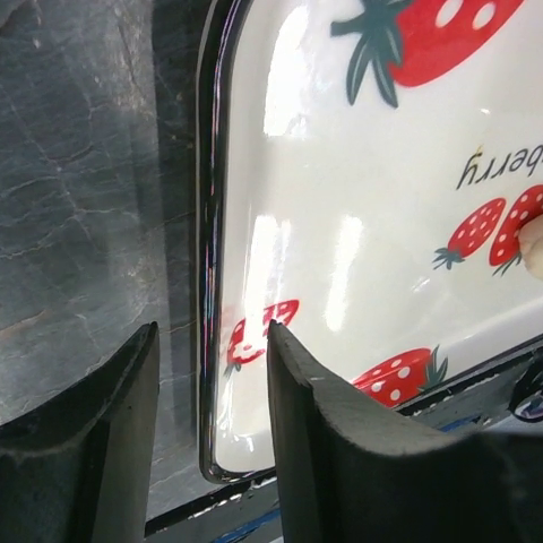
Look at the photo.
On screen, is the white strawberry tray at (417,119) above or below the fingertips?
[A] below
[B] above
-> B
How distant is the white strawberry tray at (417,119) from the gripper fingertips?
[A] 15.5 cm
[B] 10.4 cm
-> B
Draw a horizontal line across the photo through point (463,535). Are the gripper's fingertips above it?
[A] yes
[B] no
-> A
